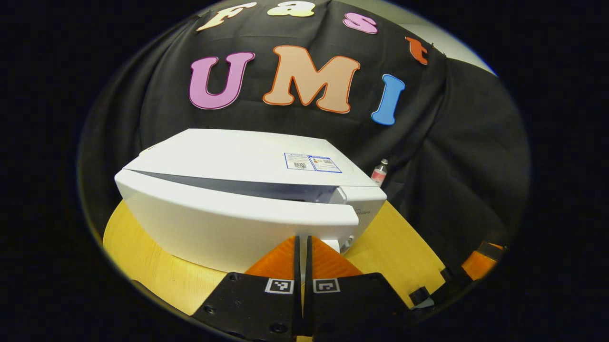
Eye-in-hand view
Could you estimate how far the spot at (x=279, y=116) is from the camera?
53.7 cm
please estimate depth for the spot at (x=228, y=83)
43.6 cm
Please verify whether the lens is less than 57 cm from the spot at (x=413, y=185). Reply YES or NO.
NO
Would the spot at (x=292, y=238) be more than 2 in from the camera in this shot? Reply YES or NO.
YES
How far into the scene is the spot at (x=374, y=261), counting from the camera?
30.7 cm
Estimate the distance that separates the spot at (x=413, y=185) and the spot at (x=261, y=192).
93.2 cm
